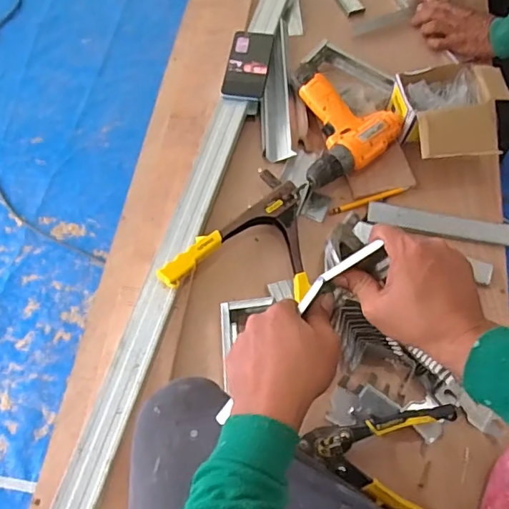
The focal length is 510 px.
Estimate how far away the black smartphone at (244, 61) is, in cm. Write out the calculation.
Opposite edges: (254, 32), (240, 98)
Physical size across the line of sight ~ 11.8 cm
Size in pixels = sqrt((254 - 240)**2 + (98 - 32)**2) = 67 px
Depth = focal length * physical size / size in pixels = 510 * 11.8 / 67 = 89.8 cm
